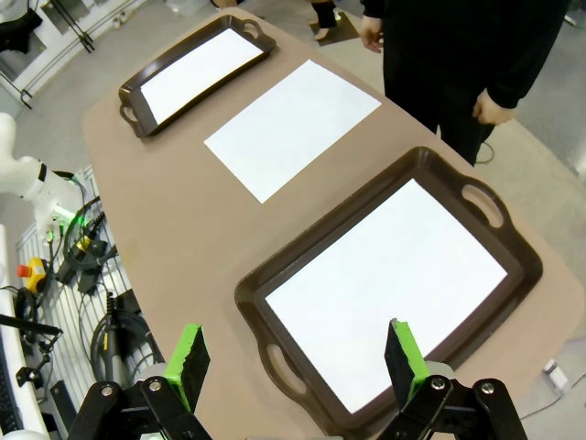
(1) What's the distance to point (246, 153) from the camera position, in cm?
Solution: Approx. 61.0 cm
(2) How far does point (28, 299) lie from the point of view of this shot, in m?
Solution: Approx. 0.726 m
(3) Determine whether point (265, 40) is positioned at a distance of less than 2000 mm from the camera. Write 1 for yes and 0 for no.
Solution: 1
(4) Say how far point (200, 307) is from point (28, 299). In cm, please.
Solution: Approx. 66.3 cm
